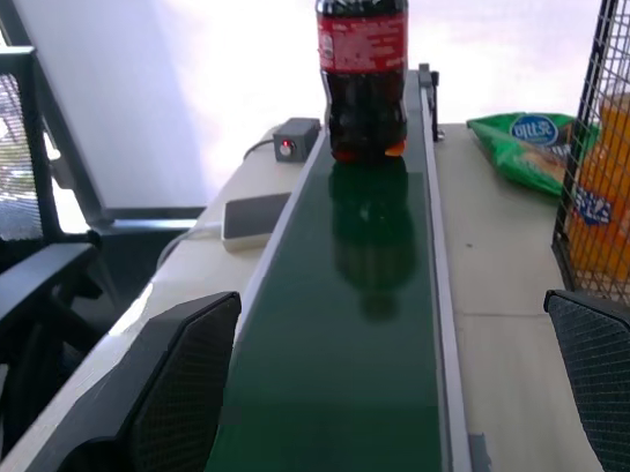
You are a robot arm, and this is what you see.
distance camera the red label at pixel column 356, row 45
Close to 29.8 cm.
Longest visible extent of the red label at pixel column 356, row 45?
It comes to about 6.0 cm.
